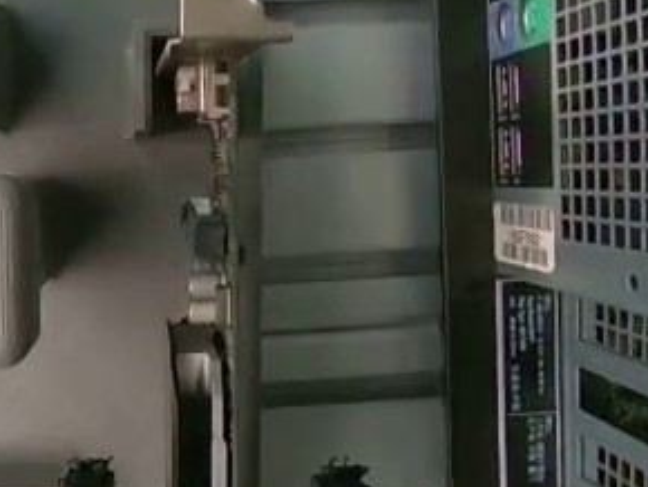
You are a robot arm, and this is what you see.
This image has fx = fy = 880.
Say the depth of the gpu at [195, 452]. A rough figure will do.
approximately 20 cm
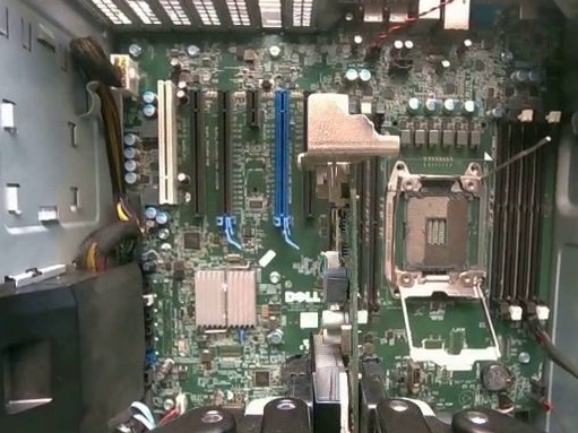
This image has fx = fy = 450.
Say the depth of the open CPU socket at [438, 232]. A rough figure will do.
approximately 33 cm
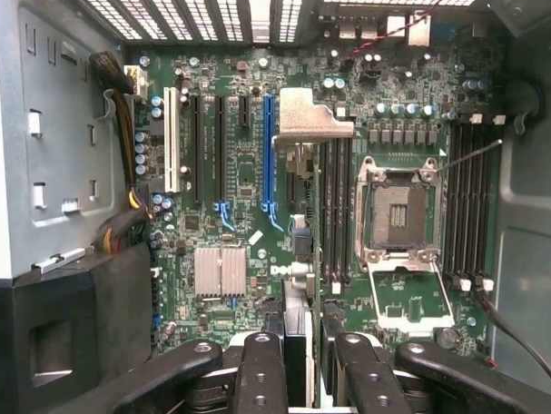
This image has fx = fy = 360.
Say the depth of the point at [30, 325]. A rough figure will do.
approximately 18 cm
